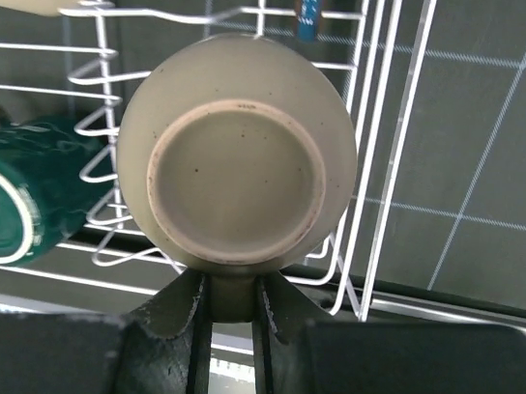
* **estimated width of the tan mug at (237, 153):** 58 mm
* **the rack depth from viewpoint:** 295 mm
